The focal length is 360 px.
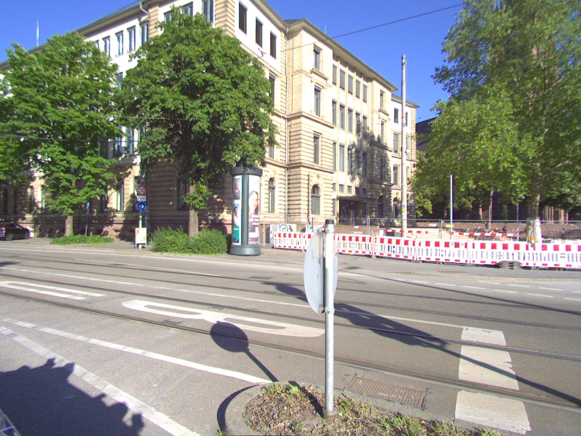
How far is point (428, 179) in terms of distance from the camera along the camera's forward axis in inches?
1158

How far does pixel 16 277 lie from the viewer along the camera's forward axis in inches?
387

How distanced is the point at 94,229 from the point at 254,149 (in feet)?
71.3

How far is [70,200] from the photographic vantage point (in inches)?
958

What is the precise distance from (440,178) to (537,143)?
6.61 m

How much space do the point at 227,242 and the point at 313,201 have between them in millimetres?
16867

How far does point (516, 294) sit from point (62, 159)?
25.5m

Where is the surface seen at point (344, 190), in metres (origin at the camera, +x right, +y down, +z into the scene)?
(5.89, -2.95, 40.16)

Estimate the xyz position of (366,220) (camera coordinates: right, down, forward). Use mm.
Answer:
(9073, 315, 44393)

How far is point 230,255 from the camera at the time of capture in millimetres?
18391

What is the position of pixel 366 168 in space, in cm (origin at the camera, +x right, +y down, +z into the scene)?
(908, -576, 4451)

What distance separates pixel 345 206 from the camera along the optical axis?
46196mm

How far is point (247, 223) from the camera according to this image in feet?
59.0

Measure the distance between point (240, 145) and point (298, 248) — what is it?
6742 millimetres

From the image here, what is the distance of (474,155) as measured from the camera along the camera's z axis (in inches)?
1140

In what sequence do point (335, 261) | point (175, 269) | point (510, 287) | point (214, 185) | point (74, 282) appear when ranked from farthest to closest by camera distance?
1. point (214, 185)
2. point (335, 261)
3. point (175, 269)
4. point (510, 287)
5. point (74, 282)

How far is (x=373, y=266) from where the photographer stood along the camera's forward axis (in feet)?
48.4

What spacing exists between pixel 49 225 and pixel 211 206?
69.4 feet

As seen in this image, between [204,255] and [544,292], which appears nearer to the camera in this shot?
[544,292]

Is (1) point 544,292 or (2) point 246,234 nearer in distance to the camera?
(1) point 544,292

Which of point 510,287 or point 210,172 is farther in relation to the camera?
point 210,172

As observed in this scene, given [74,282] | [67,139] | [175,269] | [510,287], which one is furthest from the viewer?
[67,139]

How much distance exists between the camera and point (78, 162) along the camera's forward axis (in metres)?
23.7
